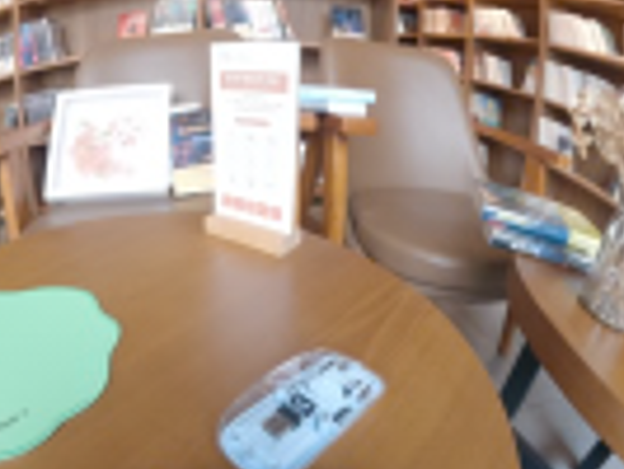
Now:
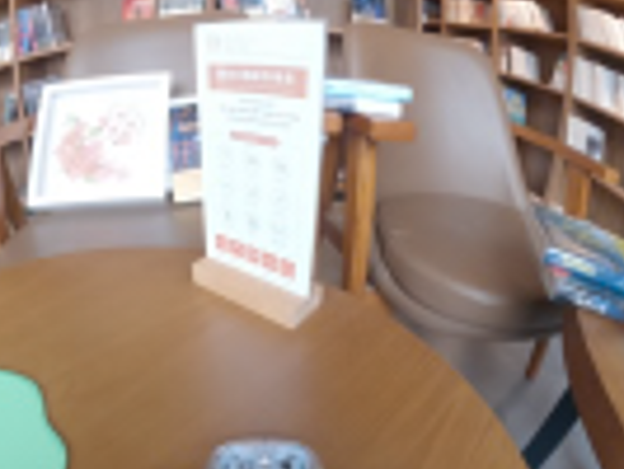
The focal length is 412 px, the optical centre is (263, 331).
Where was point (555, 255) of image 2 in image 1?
[492, 212]
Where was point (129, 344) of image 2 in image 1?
[160, 267]
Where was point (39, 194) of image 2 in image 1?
[56, 187]
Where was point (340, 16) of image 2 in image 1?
[320, 31]
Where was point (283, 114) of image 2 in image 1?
[272, 104]
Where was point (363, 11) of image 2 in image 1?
[342, 26]
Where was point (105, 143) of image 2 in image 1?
[114, 144]
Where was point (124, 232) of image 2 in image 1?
[134, 217]
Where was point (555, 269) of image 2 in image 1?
[492, 223]
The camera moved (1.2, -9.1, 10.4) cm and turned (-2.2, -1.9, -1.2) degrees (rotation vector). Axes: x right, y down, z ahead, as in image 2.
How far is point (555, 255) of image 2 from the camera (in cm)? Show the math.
Match in image 1: (492, 212)
Lens distortion: too large to triangulate
Depth by eye ≈ 35.6 cm
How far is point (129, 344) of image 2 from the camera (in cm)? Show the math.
Match in image 1: (160, 267)
Lens distortion: small
Without the rotation = (160, 267) rotated by (2.2, 1.9, 1.2) degrees = (175, 249)
Parallax in y = 249 - 344 = -95 px
Pixels from centre = 249 - 331 = -82 px
Depth = (focal length × move down - pixels from centre × move ahead) / parallax = (412 × (-9.1) - (-82) × 10.4) / (-95) = (-3749.2 - (-852.8)) / (-95) = -2896.4 / (-95) = 30.5 cm
